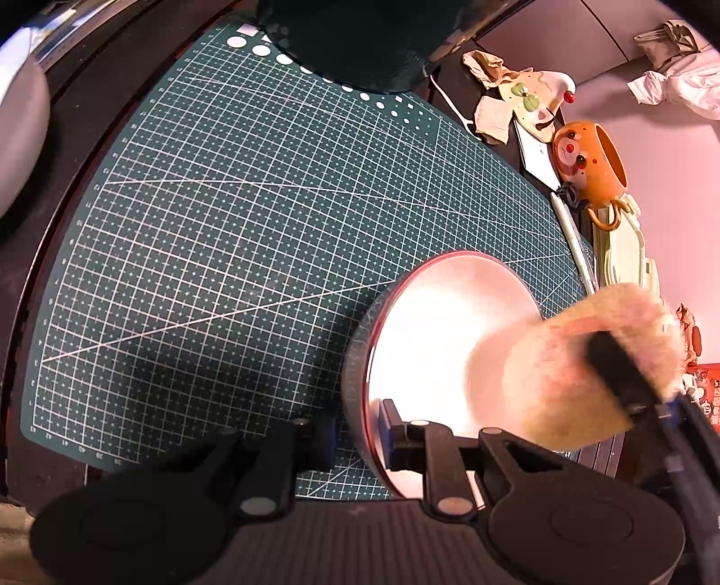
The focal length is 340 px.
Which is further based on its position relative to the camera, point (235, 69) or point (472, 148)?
point (472, 148)

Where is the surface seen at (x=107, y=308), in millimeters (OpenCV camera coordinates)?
(-116, -10, 123)

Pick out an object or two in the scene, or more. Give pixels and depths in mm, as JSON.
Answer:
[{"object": "white pen", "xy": [573, 240], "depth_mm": 290}, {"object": "shiny metal bowl", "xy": [432, 342], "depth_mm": 153}, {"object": "dark table", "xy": [451, 81], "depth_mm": 245}, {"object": "green mat", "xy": [225, 224], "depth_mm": 151}, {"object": "sponge", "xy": [581, 360], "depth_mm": 125}]

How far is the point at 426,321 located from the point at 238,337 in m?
0.088

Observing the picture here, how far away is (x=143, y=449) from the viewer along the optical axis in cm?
12.7

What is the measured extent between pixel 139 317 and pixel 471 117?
302 millimetres

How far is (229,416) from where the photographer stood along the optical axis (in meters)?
0.148

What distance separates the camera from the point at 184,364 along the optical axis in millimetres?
140

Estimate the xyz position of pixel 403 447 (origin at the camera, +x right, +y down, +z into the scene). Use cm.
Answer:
(1.4, 3.6, 9.8)

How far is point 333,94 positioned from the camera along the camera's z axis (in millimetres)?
182

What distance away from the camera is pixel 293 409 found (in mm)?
163

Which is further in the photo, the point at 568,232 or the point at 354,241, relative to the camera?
the point at 568,232

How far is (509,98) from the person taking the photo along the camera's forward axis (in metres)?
0.273

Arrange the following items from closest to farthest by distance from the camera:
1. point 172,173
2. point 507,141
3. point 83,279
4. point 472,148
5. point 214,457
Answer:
1. point 214,457
2. point 83,279
3. point 172,173
4. point 472,148
5. point 507,141

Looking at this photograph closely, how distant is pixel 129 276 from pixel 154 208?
3.6 cm

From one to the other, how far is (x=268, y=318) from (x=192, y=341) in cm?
3.9

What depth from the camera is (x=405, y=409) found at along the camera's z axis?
6.12 inches

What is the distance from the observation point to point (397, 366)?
0.476 feet
